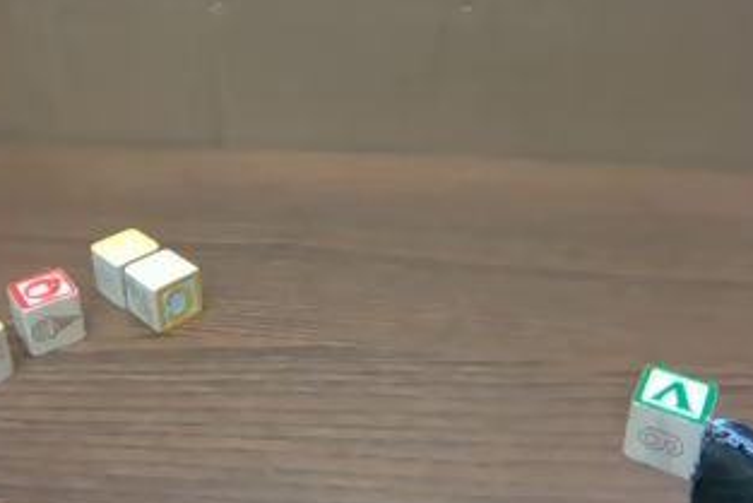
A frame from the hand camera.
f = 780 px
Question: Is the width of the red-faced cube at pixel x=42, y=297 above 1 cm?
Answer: Yes

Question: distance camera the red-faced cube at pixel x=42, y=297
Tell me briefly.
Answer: Depth: 40.6 cm.

